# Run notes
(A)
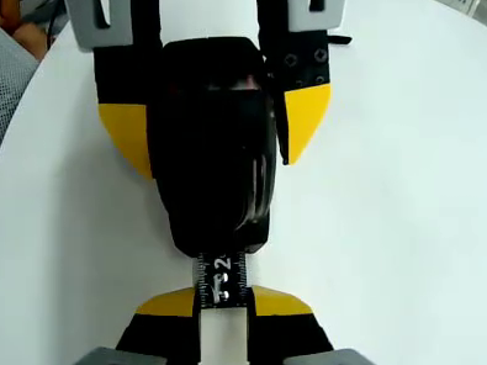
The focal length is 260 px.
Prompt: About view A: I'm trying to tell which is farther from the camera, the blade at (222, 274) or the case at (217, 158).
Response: blade

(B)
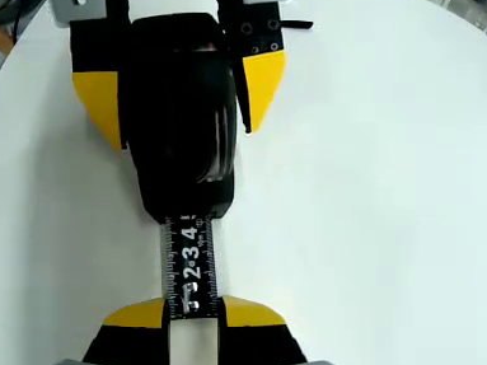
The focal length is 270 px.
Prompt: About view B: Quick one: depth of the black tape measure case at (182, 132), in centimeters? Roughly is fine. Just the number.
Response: 9

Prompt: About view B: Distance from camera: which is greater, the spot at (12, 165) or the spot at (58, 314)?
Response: spot at (12, 165)

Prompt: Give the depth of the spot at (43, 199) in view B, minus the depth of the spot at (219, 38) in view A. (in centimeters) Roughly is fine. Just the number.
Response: 4

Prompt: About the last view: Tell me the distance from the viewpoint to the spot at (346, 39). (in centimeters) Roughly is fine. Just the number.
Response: 24

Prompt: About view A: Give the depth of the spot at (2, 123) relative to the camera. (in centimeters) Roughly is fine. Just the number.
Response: 18

